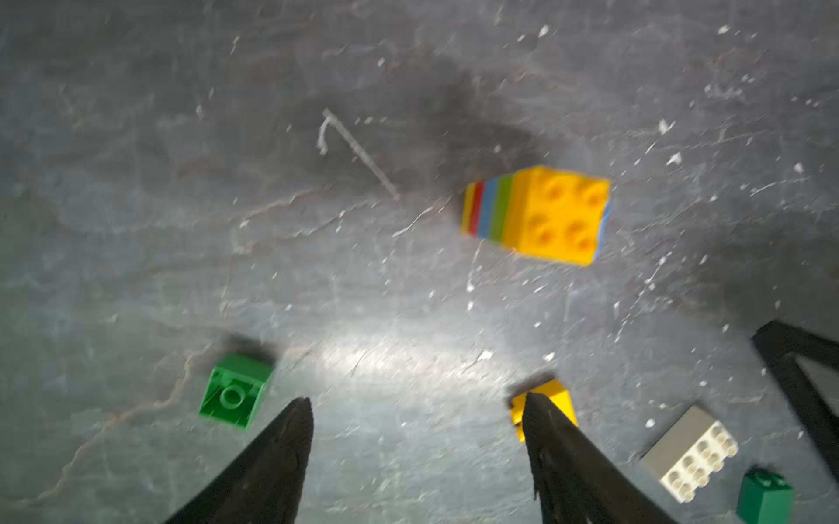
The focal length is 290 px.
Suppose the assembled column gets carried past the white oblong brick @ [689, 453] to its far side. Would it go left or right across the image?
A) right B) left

A) right

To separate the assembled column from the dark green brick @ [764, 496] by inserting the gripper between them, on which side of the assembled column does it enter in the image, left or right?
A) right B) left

A) right

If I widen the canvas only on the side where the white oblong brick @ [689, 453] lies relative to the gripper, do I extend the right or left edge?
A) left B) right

B) right

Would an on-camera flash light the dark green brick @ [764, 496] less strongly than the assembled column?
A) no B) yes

B) yes

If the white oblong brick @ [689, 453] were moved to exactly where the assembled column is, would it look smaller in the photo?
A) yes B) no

B) no

